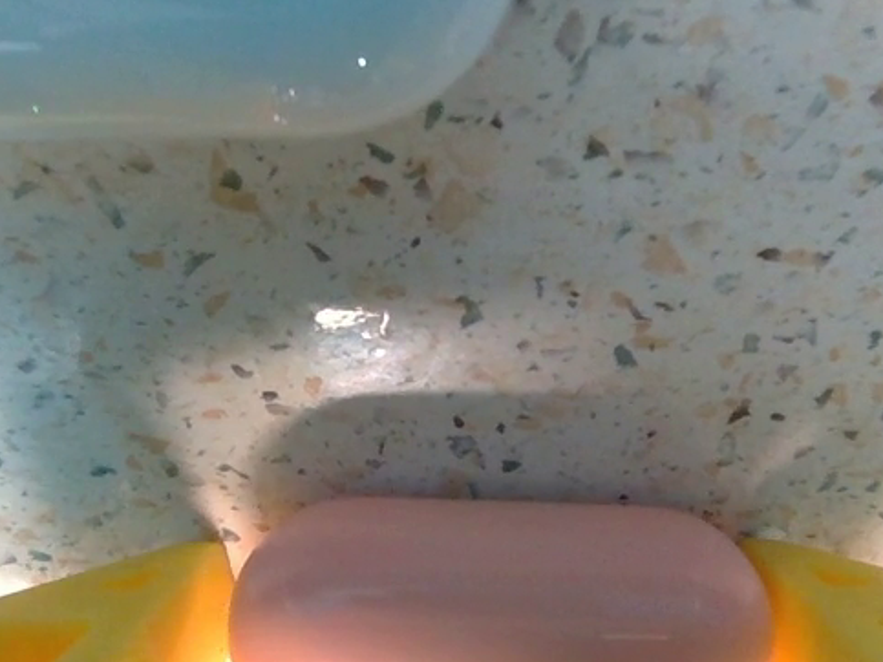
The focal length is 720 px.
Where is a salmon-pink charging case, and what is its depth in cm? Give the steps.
Position in the image: (397, 619)
Edge pixels: (231, 620), (770, 620)
Apparent size = 770 - 231 = 539 px
True size ≈ 5.7 cm
Depth = focal length × true size / apparent size = 720 × 5.7 / 539 = 7.6 cm
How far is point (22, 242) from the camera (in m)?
0.068
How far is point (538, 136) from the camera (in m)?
0.062
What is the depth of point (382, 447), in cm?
8.1
